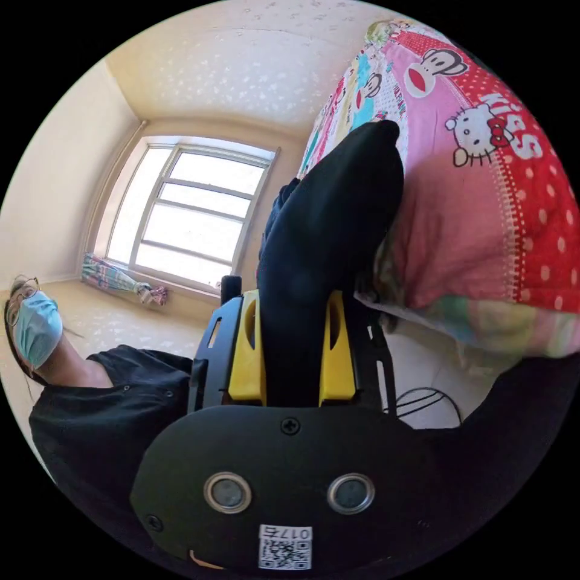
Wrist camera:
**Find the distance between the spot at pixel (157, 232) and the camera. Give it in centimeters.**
146

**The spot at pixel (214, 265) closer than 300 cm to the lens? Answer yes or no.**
Yes.

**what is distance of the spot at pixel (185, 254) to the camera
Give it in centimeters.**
156

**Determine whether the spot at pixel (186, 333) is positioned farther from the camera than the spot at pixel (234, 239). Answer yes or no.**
No.

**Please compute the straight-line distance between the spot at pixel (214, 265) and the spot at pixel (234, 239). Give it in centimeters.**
33

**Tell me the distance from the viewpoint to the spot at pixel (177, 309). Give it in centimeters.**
146

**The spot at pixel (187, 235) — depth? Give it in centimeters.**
154

